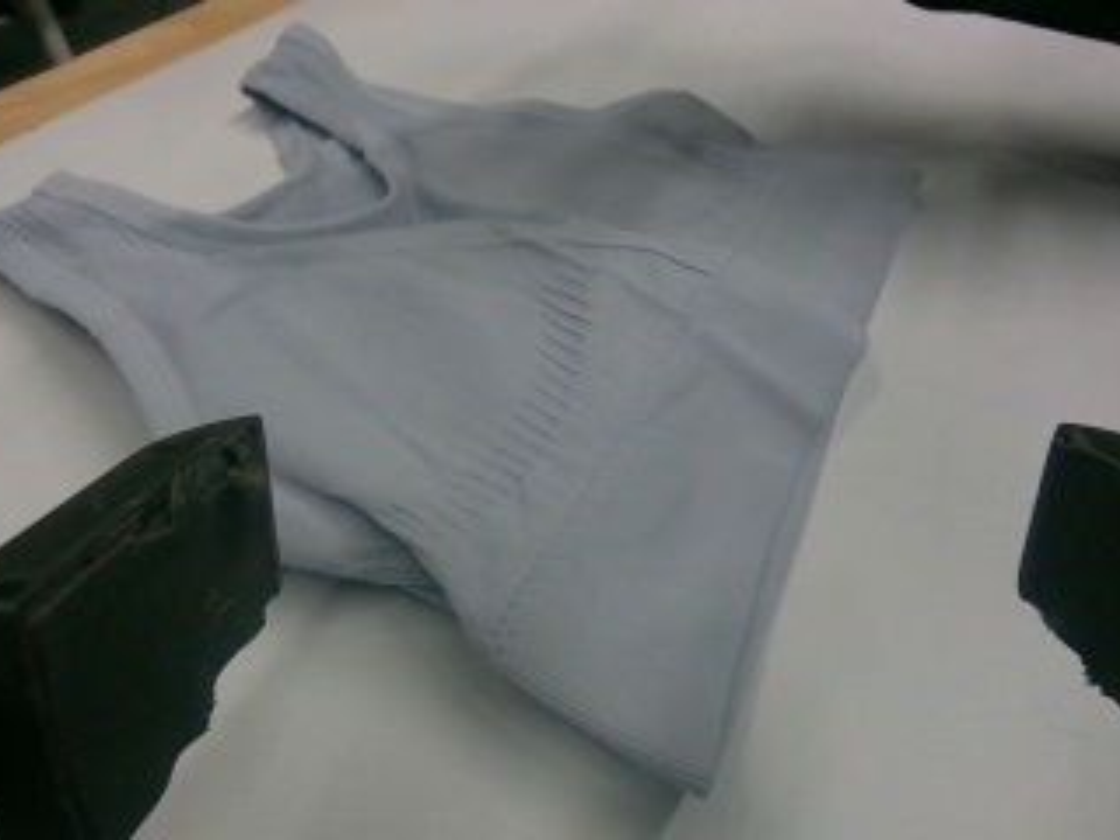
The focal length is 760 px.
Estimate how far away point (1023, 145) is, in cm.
39.0
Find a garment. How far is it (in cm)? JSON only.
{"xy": [530, 309], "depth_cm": 24.3}
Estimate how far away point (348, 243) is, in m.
0.260
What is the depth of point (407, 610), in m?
0.214
